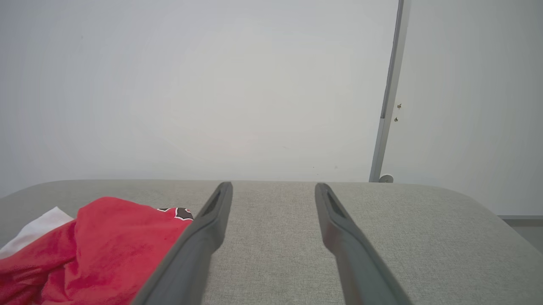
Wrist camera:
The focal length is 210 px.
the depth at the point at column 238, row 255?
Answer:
Its depth is about 27.2 centimeters.
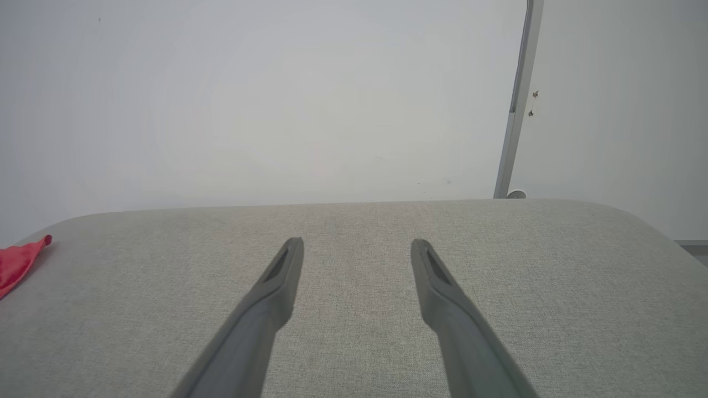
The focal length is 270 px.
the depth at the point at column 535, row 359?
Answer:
Its depth is about 20.7 centimeters.
